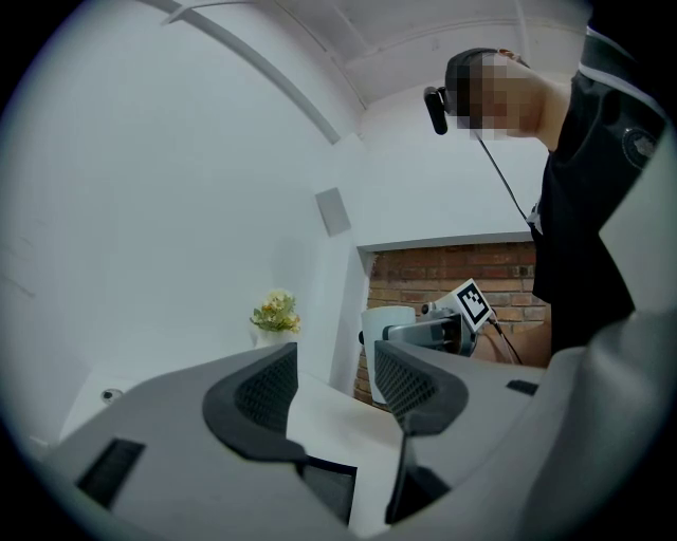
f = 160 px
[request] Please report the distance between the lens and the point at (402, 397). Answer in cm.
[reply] 6.6 cm.
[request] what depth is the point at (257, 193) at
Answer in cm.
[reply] 53.4 cm.
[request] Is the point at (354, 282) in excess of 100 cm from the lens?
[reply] No.
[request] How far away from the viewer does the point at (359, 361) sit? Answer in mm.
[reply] 748 mm.
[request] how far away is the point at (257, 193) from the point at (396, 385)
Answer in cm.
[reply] 67.0 cm.
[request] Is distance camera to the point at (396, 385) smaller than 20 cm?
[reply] Yes.
